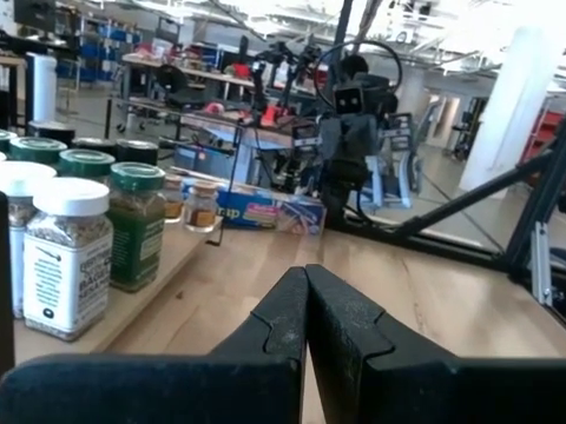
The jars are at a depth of 0.216 m.
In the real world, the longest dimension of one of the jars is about 0.099 m.
